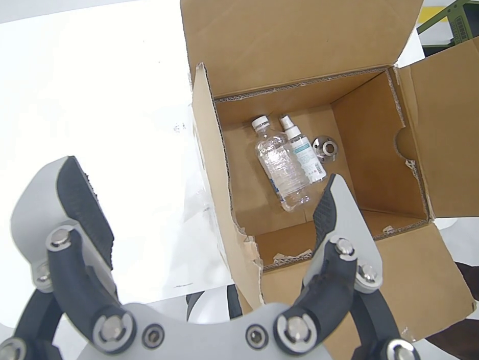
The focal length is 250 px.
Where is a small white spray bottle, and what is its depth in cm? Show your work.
Location: (301, 147)
Edges: (285, 115), (320, 182)
Size in pixels = sqrt((320 - 285)**2 + (182 - 115)**2) = 76 px
Real size ~ 13.9 cm
Distance from the camera = focal length * real size / size in pixels = 250 * 13.9 / 76 = 45.7 cm
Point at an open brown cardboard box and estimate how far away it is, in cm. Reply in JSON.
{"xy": [375, 158], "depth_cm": 41.6}
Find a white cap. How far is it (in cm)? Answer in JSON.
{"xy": [261, 122], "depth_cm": 44.8}
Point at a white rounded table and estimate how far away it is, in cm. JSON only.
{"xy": [68, 86], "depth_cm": 47.2}
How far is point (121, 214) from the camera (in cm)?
46.0
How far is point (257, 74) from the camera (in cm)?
31.6
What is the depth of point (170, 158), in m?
0.477
